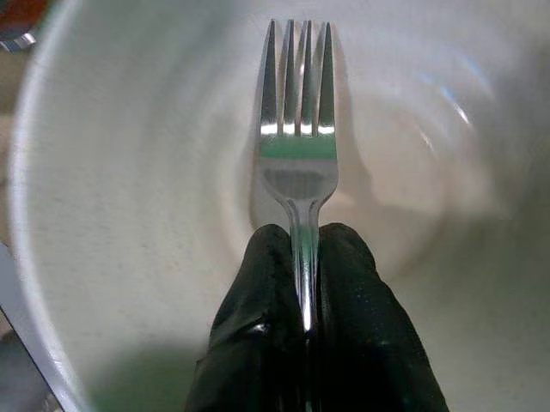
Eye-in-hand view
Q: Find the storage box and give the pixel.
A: The camera can't see the storage box from here.
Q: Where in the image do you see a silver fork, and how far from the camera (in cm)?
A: (298, 146), 12 centimeters
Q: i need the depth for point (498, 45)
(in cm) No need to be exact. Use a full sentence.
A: In camera coordinates, point (498, 45) has a depth of 11 centimeters.
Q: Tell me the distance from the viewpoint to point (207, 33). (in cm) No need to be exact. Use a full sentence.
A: From the lens, point (207, 33) is about 12 centimeters away.
